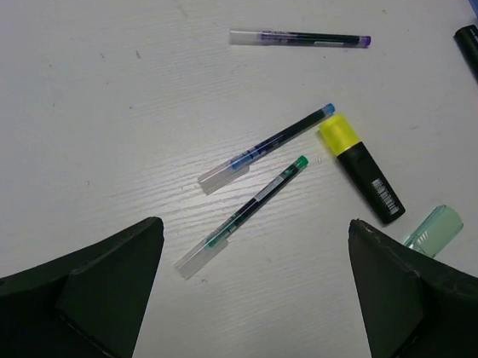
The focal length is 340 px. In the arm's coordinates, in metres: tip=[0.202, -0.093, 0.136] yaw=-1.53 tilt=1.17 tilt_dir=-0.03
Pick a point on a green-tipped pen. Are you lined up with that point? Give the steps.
Green-tipped pen: at (243, 215)
Where the gripper would land if it went straight down: (236, 251)
Gap right in the picture ≈ 0.005 m
Gap up in the picture ≈ 0.030 m
Picture right, in the arm's axes = (cos(yaw), sin(yaw)) = (cos(-1.53), sin(-1.53)) = (0.041, -0.999)
Picture up, in the arm's axes = (-sin(yaw), cos(yaw)) = (0.999, 0.041)
Move = gap right × picture right + gap up × picture up = 0.005 × (0.041, -0.999) + 0.030 × (0.999, 0.041) = (0.030, -0.004) m
Goal = tip + move = (0.202, -0.093) + (0.030, -0.004) = (0.232, -0.097) m
Length of the move = √(0.030² + (-0.004)²) = 0.030 m
Lined up (within 0.02 m)? 0.030 ≥ 0.02, so no
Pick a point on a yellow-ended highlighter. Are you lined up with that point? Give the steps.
Yellow-ended highlighter: at (362, 168)
Where the gripper would land if it went straight down: (236, 251)
Gap right in the picture ≈ 0.106 m
Gap up in the picture ≈ 0.071 m
Picture right, in the arm's axes = (cos(yaw), sin(yaw)) = (cos(-1.53), sin(-1.53)) = (0.041, -0.999)
Picture up, in the arm's axes = (-sin(yaw), cos(yaw)) = (0.999, 0.041)
Move = gap right × picture right + gap up × picture up = 0.106 × (0.041, -0.999) + 0.071 × (0.999, 0.041) = (0.075, -0.103) m
Goal = tip + move = (0.202, -0.093) + (0.075, -0.103) = (0.277, -0.196) m
Length of the move = √(0.075² + (-0.103)²) = 0.127 m
Lined up (within 0.02 m)? 0.127 ≥ 0.02, so no
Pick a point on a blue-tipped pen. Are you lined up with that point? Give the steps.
Blue-tipped pen: at (268, 147)
Where the gripper would land if it went straight down: (236, 251)
Gap right in the picture ≈ 0.026 m
Gap up in the picture ≈ 0.090 m
Picture right, in the arm's axes = (cos(yaw), sin(yaw)) = (cos(-1.53), sin(-1.53)) = (0.041, -0.999)
Picture up, in the arm's axes = (-sin(yaw), cos(yaw)) = (0.999, 0.041)
Move = gap right × picture right + gap up × picture up = 0.026 × (0.041, -0.999) + 0.090 × (0.999, 0.041) = (0.091, -0.022) m
Goal = tip + move = (0.202, -0.093) + (0.091, -0.022) = (0.293, -0.115) m
Length of the move = √(0.091² + (-0.022)²) = 0.094 m
Lined up (within 0.02 m)? 0.094 ≥ 0.02, so no
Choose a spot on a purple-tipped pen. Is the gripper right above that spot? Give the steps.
Purple-tipped pen: at (298, 38)
Where the gripper would land if it went straight down: (236, 251)
Gap right in the picture ≈ 0.054 m
Gap up in the picture ≈ 0.205 m
Picture right, in the arm's axes = (cos(yaw), sin(yaw)) = (cos(-1.53), sin(-1.53)) = (0.041, -0.999)
Picture up, in the arm's axes = (-sin(yaw), cos(yaw)) = (0.999, 0.041)
Move = gap right × picture right + gap up × picture up = 0.054 × (0.041, -0.999) + 0.205 × (0.999, 0.041) = (0.207, -0.046) m
Goal = tip + move = (0.202, -0.093) + (0.207, -0.046) = (0.409, -0.139) m
Length of the move = √(0.207² + (-0.046)²) = 0.212 m
Lined up (within 0.02 m)? 0.212 ≥ 0.02, so no
